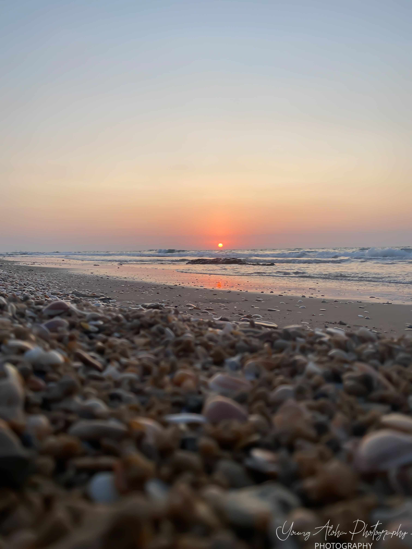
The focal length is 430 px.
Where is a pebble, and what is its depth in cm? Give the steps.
Location: (98, 430)
Opposite edges: (69, 429), (127, 431)
Apparent size = sqrt((127 - 69)**2 + (431 - 429)**2) = 58 px
True size ~ 2.7 cm
Distance from the camera = focal length * true size / apparent size = 430 * 2.7 / 58 = 20.0 cm
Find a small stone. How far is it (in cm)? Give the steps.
Location: (259, 504)
Opposite edges: (224, 510), (298, 498)
Apparent size = sqrt((298 - 224)**2 + (510 - 498)**2) = 75 px
True size ~ 2.8 cm
Distance from the camera = focal length * true size / apparent size = 430 * 2.8 / 75 = 16.1 cm
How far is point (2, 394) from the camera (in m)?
0.217
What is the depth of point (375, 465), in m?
0.185
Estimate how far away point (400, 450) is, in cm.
18.8
